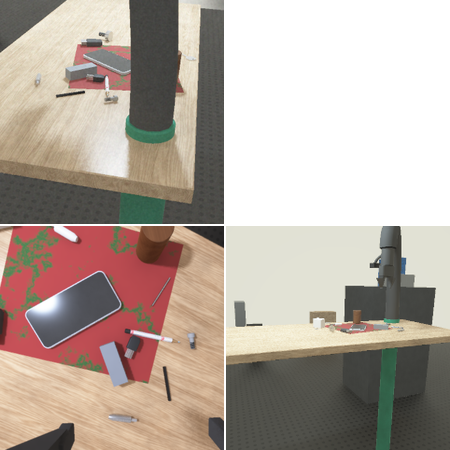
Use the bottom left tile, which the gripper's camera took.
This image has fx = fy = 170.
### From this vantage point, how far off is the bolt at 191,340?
Estimated at 27.7 cm.

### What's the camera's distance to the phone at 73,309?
About 28.3 cm from the camera.

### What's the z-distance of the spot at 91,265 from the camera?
The depth is 28.7 cm.

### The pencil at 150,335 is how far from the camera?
I'd estimate 28.1 cm.

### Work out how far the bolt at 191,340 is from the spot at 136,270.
About 15.3 cm apart.

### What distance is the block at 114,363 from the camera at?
Maybe 27.1 cm.

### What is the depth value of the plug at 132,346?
It's 27.8 cm away.

